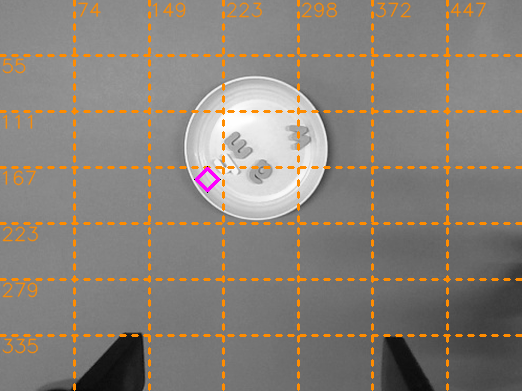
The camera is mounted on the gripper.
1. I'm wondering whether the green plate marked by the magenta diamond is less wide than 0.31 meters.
Yes.
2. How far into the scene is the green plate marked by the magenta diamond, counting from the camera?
0.584 meters.
